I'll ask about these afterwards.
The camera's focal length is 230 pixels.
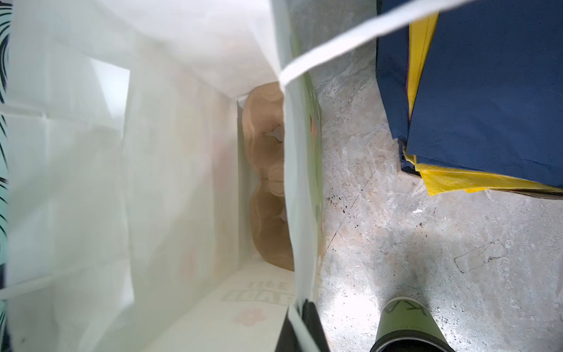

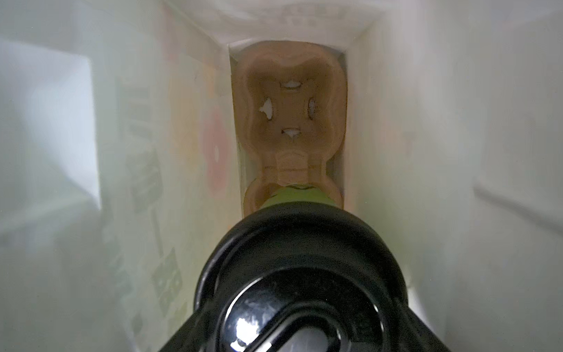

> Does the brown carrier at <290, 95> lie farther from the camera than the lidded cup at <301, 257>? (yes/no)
Yes.
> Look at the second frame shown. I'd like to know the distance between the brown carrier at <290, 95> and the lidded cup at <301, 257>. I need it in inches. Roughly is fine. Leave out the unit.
8
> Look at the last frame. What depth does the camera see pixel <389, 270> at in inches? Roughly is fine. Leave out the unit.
3
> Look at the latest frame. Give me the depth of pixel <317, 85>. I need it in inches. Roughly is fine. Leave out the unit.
10
